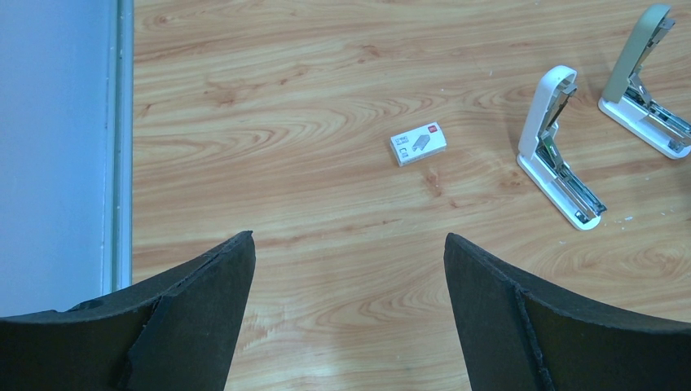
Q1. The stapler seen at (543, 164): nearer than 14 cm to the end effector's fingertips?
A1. No

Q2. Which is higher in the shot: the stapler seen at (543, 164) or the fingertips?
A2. The stapler seen at (543, 164)

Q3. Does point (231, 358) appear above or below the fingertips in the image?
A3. Below

